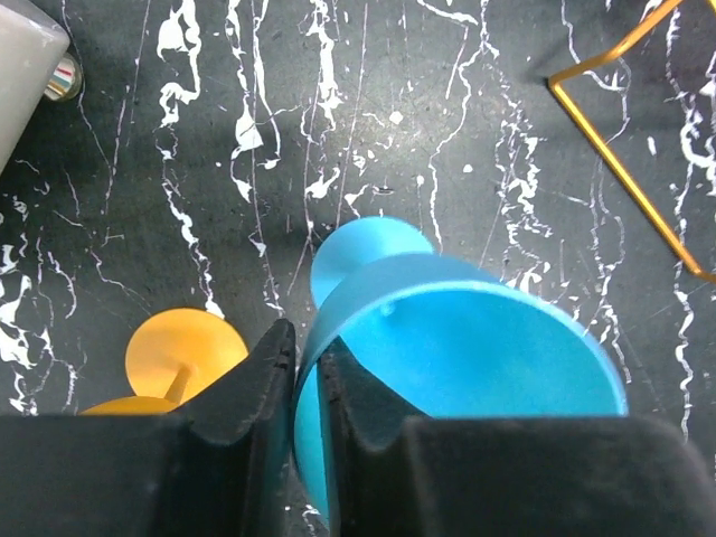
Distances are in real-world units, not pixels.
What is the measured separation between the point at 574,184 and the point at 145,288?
0.822ft

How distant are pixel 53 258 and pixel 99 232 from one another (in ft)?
0.10

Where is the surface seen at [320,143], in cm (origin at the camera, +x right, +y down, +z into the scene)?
(-2.1, -6.7, 26.2)

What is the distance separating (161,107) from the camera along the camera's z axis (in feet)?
0.81

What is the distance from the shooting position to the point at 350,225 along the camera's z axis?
0.892 feet

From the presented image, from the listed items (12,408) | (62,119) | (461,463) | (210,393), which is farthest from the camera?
(12,408)

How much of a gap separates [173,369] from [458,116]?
217mm

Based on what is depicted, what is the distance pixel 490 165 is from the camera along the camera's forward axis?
274 millimetres

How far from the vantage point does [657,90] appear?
27.4 centimetres

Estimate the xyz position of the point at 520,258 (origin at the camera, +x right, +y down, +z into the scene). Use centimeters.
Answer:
(9.3, -0.5, 28.9)

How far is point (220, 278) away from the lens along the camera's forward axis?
27.3cm

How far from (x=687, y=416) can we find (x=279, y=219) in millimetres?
288

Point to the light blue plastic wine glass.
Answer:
(473, 336)

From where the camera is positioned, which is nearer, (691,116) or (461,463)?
(461,463)

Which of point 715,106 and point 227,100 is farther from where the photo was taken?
point 715,106

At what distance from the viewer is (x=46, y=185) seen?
9.88 inches

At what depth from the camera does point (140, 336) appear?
27.5cm

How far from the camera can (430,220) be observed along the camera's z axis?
0.916 ft
